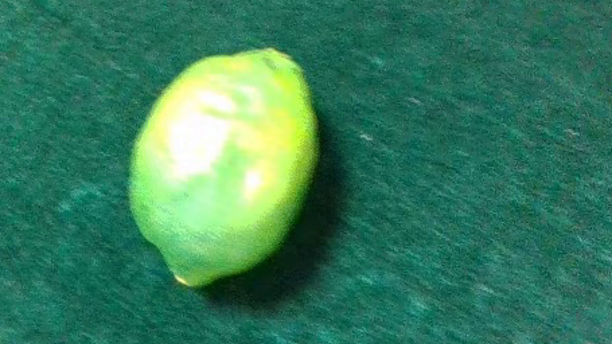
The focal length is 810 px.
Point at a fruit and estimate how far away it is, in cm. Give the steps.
Position in the image: (226, 143)
Edges: (208, 57), (239, 272)
Apparent size = sqrt((239 - 208)**2 + (272 - 57)**2) = 217 px
Physical size ~ 7.5 cm
Depth = focal length * physical size / apparent size = 810 * 7.5 / 217 = 28.0 cm
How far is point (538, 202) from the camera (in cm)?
31.3
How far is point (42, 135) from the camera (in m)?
0.34
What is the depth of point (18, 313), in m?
0.33
